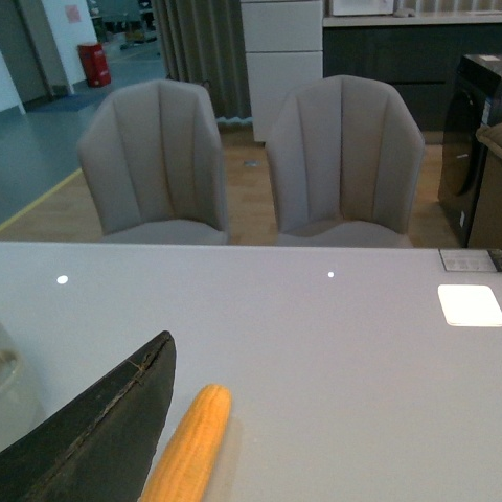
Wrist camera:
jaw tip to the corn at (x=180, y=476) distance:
339 millimetres
